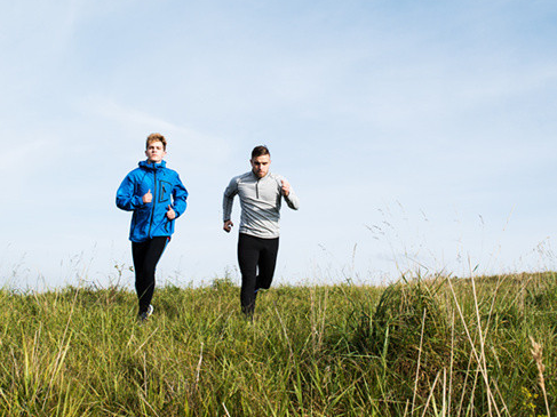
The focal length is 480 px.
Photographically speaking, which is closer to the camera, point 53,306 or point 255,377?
point 255,377

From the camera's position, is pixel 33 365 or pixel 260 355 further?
pixel 260 355

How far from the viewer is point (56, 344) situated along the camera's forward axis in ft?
11.0

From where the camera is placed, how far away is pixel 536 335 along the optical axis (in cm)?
333

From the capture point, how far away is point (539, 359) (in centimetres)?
135

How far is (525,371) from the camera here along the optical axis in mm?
2724

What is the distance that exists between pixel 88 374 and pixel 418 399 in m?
1.90

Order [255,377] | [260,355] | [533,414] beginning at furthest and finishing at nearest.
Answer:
[260,355]
[255,377]
[533,414]

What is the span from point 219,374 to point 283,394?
0.45m

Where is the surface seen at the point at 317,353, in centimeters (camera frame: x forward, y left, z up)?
(301, -24, -91)

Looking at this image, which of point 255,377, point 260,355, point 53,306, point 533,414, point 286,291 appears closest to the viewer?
point 533,414

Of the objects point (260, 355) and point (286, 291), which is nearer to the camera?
point (260, 355)

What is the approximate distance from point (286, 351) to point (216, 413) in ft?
3.10

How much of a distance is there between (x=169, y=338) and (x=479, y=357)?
229cm

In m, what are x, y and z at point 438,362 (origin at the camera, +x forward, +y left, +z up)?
(2.73, -0.90, -0.87)

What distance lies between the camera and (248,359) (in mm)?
3169

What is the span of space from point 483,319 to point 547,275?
3508 mm

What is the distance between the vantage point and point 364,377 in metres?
2.77

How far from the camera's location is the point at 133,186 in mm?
5588

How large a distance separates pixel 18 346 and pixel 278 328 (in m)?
1.84

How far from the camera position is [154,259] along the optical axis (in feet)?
17.8

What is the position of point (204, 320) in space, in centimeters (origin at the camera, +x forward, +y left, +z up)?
(452, 71, -106)

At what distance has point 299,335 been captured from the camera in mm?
3434
